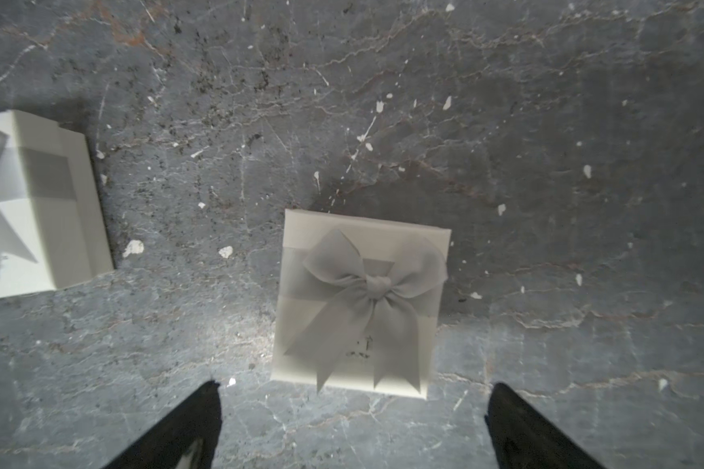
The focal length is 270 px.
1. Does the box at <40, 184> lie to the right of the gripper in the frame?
Nope
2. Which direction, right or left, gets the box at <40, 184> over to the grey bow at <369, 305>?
Right
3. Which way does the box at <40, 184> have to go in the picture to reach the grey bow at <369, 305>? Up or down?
Down
